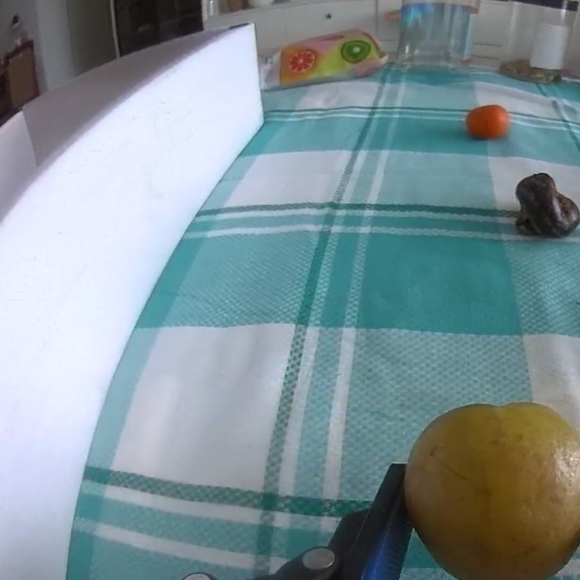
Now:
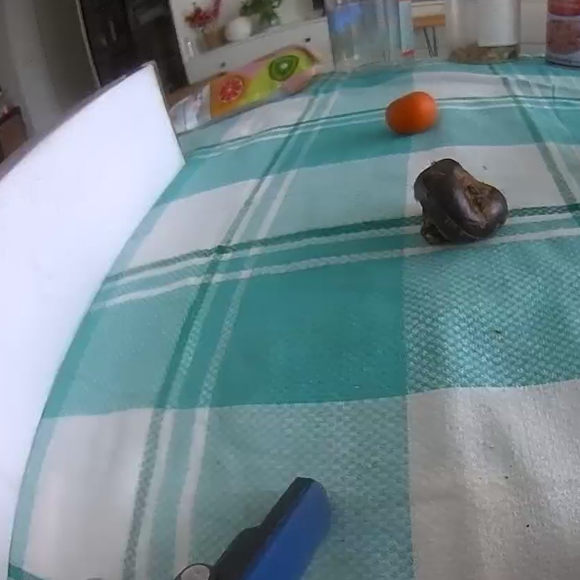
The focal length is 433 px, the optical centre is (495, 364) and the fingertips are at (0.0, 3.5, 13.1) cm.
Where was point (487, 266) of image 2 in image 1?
[567, 257]
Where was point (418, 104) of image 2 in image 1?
[496, 117]
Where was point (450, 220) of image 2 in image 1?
[547, 219]
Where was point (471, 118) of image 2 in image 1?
[533, 135]
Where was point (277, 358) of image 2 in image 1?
[415, 298]
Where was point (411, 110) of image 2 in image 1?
[490, 121]
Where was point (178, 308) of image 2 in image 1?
[301, 248]
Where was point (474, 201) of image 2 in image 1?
[562, 209]
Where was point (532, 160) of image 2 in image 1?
out of view
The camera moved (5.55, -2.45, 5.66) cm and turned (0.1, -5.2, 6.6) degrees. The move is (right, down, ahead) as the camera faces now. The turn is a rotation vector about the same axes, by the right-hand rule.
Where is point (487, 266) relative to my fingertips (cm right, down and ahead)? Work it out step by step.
Same point in image 1: (567, 257)
Lens distortion: small
Without the rotation = (567, 257) rotated by (-0.1, 5.2, -6.6) degrees = (595, 246)
Shift in x = 595 - 487 = 108 px
Pixels from centre = 595 - 495 = 100 px
Depth = (focal length * move right - pixels from centre * move ahead) / shift = (433 * 5.55 - 100 * 5.66) / 108 = (2403.15 - 566) / 108 = 1837.15 / 108 = 17.0 cm
Right of the camera = (x - centre x) * depth / focal length = (487 - 495) * 17.0 / 433 = -0.3 cm
Down from the camera = (y - centre y) * depth / focal length = (266 - 364) * 17.0 / 433 = -3.8 cm
From the fingertips = (right, down, depth) - fingertips = (-0.3, -3.8, 17.0) - (0.0, 3.5, 13.1) = (-0.3, -7.3, 3.9) cm
Would closing now pinch that exact spot? no
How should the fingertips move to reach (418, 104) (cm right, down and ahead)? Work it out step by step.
Same point in image 1: (496, 117)
Lens distortion: too large to triangulate
Depth ≈ 23.9 cm
Right of the camera ≈ -4.9 cm
Down from the camera ≈ -16.7 cm
From the fingertips = (right, down, depth) - fingertips = (-4.9, -16.7, 23.9) - (0.0, 3.5, 13.1) = (-4.9, -20.2, 10.8) cm
Would closing now pinch that exact spot? no
